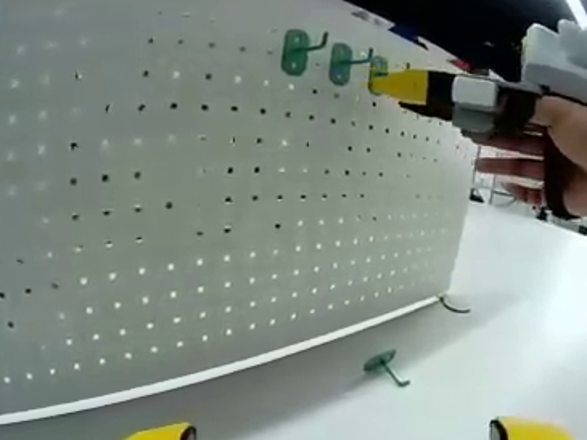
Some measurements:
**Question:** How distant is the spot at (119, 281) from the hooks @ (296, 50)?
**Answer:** I get 248 millimetres.

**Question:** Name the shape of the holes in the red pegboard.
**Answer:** The pegboard is white, not red; its holes are small and round.

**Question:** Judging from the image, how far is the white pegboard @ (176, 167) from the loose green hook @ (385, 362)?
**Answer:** About 295 millimetres.

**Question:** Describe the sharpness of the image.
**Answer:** The image is somewhat soft and grainy, but the main objects are still easy to make out.

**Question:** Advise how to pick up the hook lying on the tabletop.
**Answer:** Grip it gently but firmly by its flat plate or its stem, and lift it straight up off the table.

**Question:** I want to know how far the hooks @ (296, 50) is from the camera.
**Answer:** The depth is 284 millimetres.

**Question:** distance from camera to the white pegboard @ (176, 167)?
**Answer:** 258 millimetres, roughly.

